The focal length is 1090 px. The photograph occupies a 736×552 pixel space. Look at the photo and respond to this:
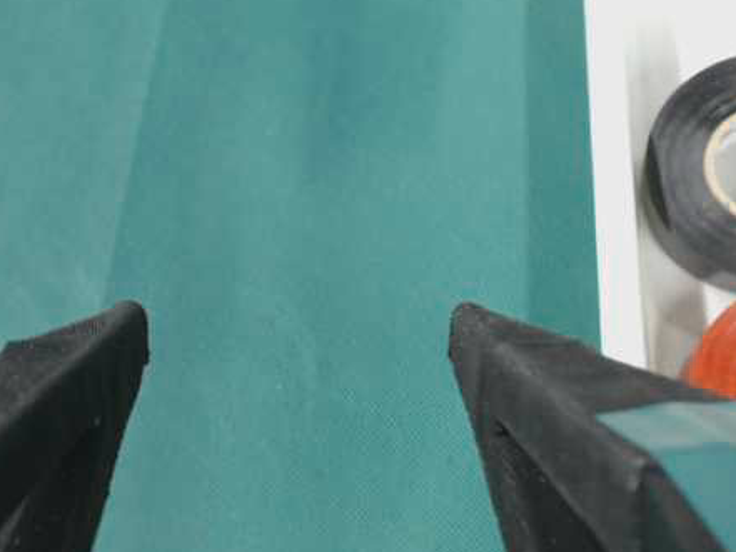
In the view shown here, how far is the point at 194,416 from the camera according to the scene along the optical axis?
307mm

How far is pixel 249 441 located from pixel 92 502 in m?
0.18

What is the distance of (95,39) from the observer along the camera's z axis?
37.3 centimetres

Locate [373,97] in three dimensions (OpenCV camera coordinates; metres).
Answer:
(0.002, -0.060, 0.365)

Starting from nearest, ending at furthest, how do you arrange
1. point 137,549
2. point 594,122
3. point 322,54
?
point 137,549 → point 594,122 → point 322,54

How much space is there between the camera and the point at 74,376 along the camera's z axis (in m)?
0.12

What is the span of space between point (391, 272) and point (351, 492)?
7.1 cm

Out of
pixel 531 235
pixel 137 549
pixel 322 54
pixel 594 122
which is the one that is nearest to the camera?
pixel 137 549

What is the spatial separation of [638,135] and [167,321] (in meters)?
0.16

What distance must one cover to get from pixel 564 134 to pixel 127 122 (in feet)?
0.47

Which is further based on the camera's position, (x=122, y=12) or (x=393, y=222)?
(x=122, y=12)

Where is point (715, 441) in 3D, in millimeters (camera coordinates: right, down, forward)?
(30, 15, 96)

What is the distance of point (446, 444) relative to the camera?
12.05 inches

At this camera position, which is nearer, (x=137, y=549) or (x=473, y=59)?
(x=137, y=549)

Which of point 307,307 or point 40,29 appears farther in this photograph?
point 40,29

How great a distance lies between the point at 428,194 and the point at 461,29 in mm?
70

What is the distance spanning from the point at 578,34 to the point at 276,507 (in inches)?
7.73

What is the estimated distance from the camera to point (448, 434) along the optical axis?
1.009ft

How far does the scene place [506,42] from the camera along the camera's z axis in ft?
1.24

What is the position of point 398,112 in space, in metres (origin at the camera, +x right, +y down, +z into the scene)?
(0.010, -0.054, 0.362)

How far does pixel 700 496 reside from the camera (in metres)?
0.09

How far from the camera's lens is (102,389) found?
13.0 cm

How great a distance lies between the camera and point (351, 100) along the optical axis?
1.193ft
